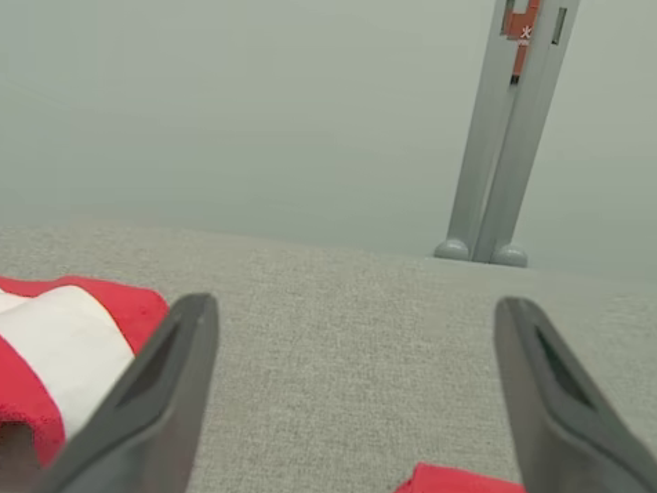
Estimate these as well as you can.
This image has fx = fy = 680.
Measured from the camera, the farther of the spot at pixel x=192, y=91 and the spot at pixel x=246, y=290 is the spot at pixel x=192, y=91.
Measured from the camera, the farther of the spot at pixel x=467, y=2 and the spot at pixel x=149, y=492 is the spot at pixel x=467, y=2.
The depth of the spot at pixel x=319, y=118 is 28.2 in.
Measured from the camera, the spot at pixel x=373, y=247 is 30.6 in away.
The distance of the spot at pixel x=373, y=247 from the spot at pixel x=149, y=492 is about 27.7 in.
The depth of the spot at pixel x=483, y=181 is 29.4 in.
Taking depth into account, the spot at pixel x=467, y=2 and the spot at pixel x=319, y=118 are 7.3 in apart.
